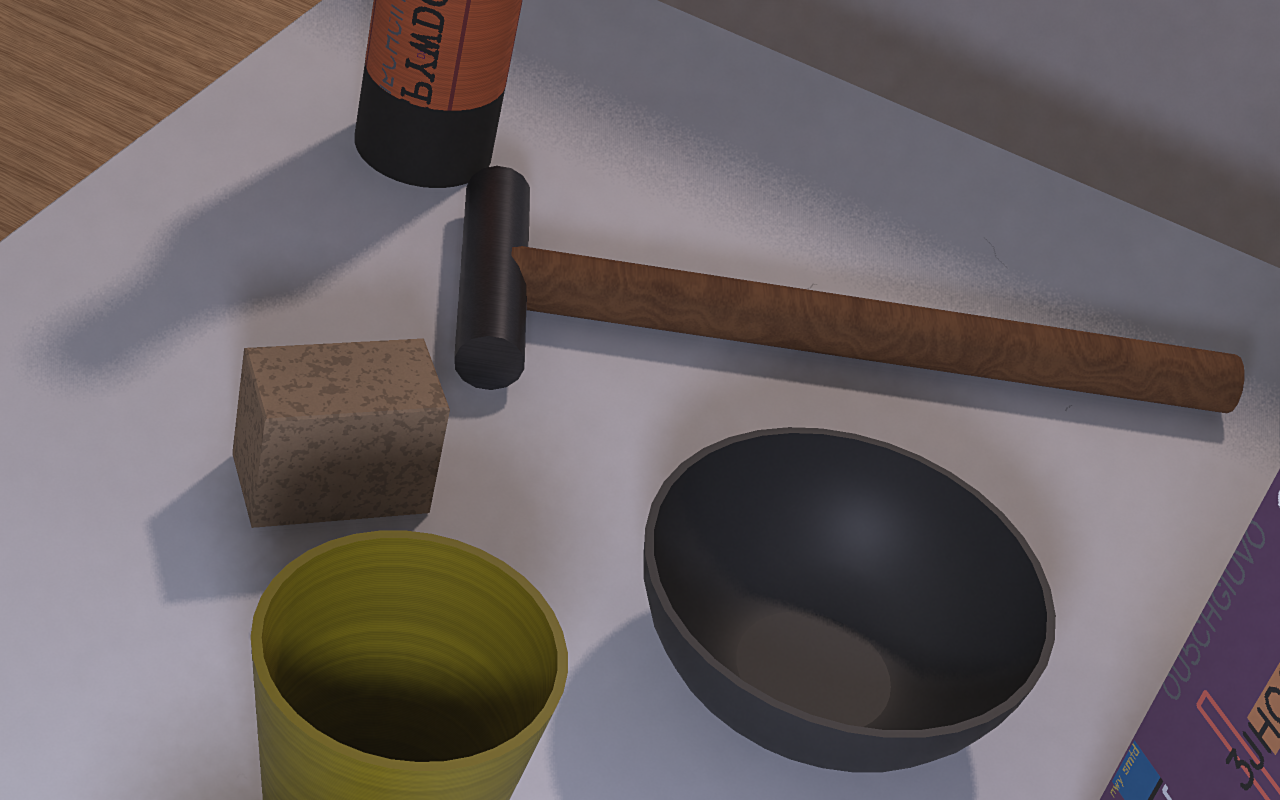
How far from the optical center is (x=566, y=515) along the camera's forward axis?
793 mm

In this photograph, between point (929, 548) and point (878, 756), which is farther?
point (929, 548)

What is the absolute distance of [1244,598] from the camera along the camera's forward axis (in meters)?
0.586

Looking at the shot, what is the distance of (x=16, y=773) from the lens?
0.661m

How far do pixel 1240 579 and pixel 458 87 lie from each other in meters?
0.424

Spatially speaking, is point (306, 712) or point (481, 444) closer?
point (306, 712)

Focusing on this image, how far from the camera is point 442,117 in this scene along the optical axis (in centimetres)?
90.1

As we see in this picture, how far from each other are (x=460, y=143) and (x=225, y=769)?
1.077 feet

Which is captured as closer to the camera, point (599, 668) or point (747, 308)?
point (599, 668)

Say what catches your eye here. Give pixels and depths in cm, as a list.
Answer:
- bowl [844,598]: 78.2 cm
- box [338,431]: 73.7 cm

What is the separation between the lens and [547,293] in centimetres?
86.1

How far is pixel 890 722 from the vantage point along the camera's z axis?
0.743 meters

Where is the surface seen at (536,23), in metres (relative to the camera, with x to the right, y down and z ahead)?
(-0.049, -0.179, 1.039)

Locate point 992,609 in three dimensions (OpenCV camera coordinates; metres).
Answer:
(0.122, 0.073, 0.758)

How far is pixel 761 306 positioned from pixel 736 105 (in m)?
0.180

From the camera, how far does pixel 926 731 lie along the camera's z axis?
67.7cm

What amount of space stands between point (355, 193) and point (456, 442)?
15.2cm

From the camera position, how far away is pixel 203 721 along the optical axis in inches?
27.18
